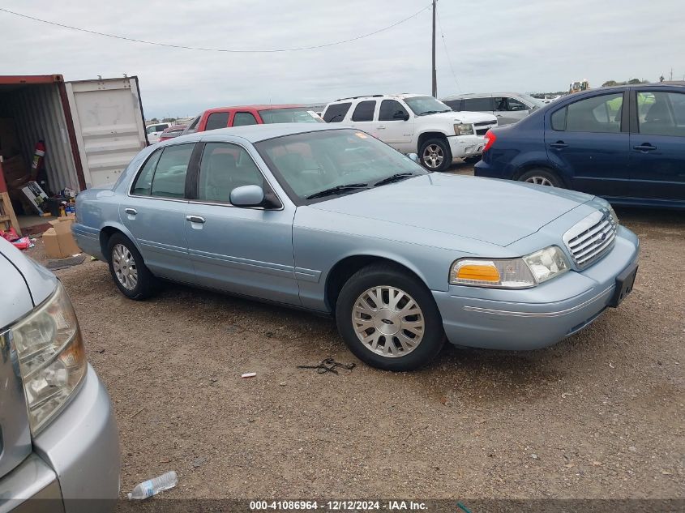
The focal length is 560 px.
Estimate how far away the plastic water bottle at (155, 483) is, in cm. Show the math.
Edge pixels: (126, 497), (177, 476)
True size: about 26.4 cm
Size in the image = sqrt((177 - 126)^2 + (497 - 476)^2) = 55 px
Depth = focal length * true size / size in the image = 560 * 26.4 / 55 = 268.8 cm
